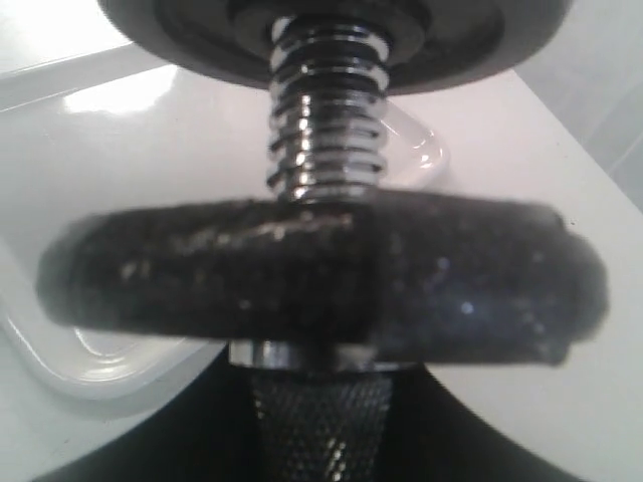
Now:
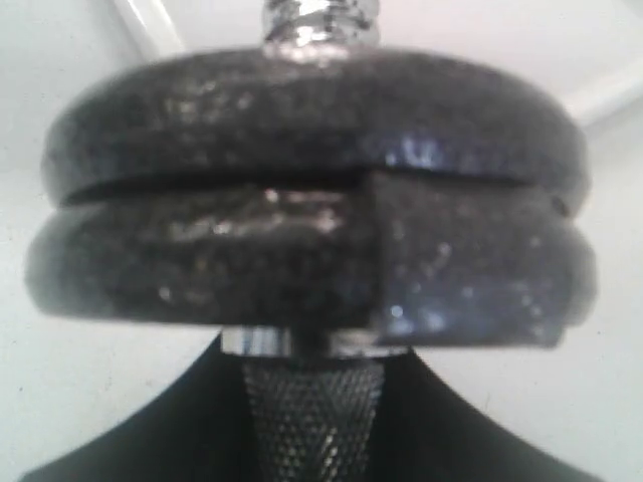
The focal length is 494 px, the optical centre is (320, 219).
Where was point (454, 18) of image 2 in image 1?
[259, 162]
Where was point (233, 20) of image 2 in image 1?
[53, 184]
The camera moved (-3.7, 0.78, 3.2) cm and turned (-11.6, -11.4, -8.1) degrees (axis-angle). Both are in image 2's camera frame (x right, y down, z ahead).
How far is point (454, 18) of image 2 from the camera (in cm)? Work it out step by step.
In image 1: (259, 162)
Lens distortion: small
Without the rotation = (259, 162) rotated by (11.6, 11.4, 8.1) degrees = (374, 56)
Shift in x = 374 − 454 = -80 px
Pixels from centre = 374 − 320 = 54 px
Depth = (focal length × move right − pixels from centre × move ahead) ÷ shift = (494 × (-3.7) − 54 × 3.2) ÷ (-80) = (-1827.8 − 172.8) ÷ (-80) = -2000.6 ÷ (-80) = 25.0 cm
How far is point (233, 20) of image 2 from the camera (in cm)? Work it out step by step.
In image 1: (53, 184)
Lens distortion: small
Without the rotation = (53, 184) rotated by (11.6, 11.4, 8.1) degrees = (175, 58)
Shift in x = 175 − 233 = -58 px
Pixels from centre = 175 − 320 = -145 px
Depth = (focal length × move right − pixels from centre × move ahead) ÷ shift = (494 × (-3.7) − (-145) × 3.2) ÷ (-58) = (-1827.8 − (-464)) ÷ (-58) = -1363.8 ÷ (-58) = 23.5 cm
